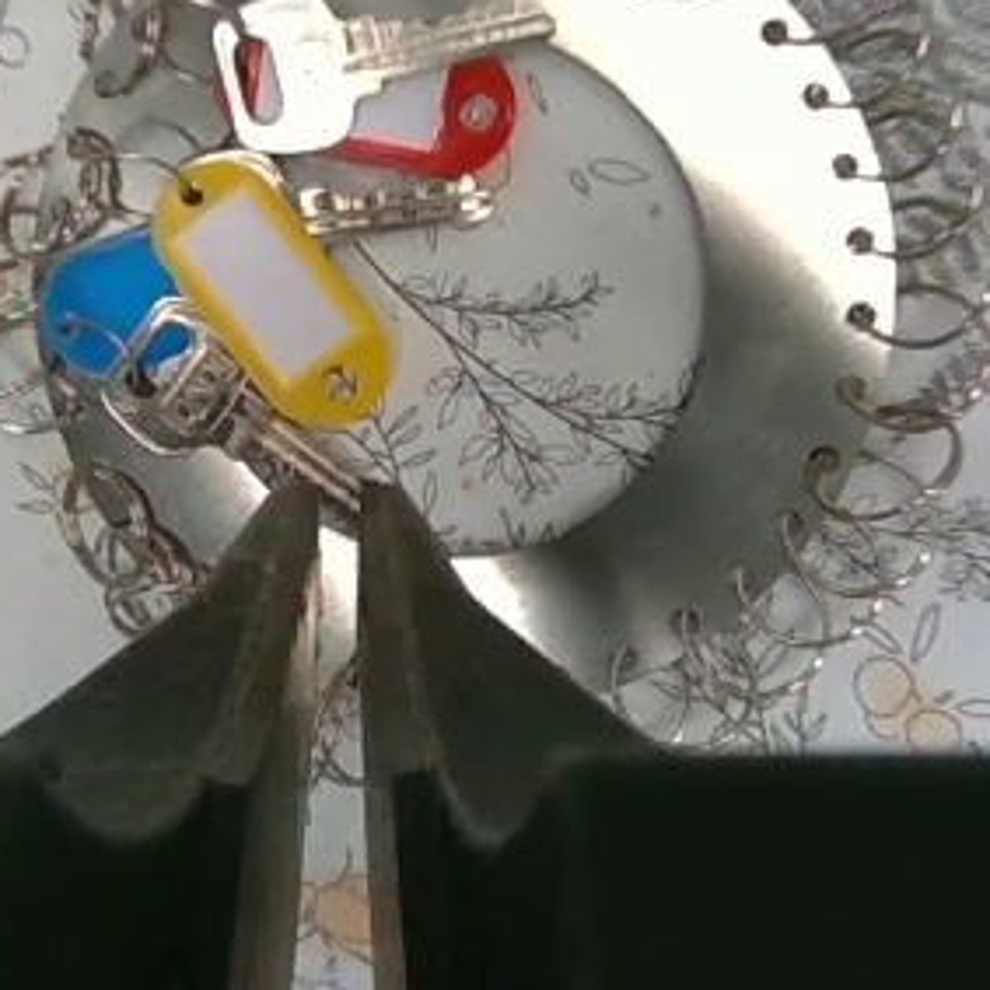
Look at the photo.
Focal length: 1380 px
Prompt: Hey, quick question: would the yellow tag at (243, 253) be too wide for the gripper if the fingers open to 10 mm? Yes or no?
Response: yes

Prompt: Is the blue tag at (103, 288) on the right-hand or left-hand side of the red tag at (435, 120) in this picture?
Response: left

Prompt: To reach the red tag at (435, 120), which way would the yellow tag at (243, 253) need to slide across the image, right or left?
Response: right

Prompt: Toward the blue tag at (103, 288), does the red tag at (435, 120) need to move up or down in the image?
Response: down

